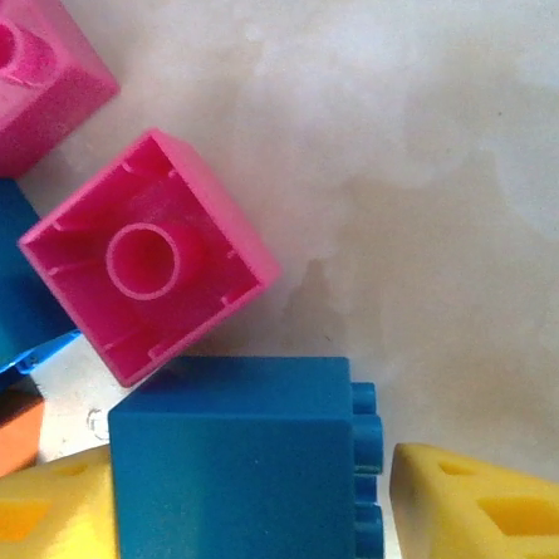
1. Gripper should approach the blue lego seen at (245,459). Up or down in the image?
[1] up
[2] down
1
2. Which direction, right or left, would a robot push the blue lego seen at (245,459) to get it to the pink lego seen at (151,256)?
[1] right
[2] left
2
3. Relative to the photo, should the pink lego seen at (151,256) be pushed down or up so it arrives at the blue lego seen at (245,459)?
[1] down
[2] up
1
